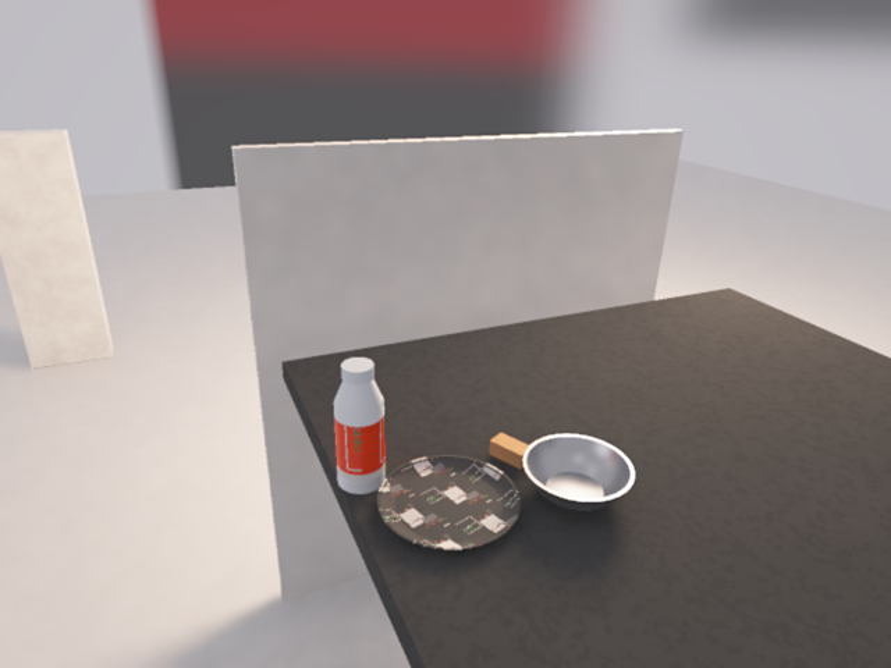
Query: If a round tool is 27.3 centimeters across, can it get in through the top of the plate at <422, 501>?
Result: no
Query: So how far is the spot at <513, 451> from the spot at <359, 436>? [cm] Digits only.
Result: 16.9
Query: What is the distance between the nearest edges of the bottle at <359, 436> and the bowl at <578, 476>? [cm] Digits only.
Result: 13.7
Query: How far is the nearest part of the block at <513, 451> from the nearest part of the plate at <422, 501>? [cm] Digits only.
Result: 2.6
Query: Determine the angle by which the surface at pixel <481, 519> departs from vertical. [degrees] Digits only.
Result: 90
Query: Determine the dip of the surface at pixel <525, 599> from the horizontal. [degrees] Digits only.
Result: 0
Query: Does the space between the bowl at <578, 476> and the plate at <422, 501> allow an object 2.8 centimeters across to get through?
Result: no
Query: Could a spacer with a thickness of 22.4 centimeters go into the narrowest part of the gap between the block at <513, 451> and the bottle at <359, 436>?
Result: no
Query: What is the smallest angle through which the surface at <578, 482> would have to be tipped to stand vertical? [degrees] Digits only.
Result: 90
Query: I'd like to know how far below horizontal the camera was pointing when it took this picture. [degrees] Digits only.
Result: 25
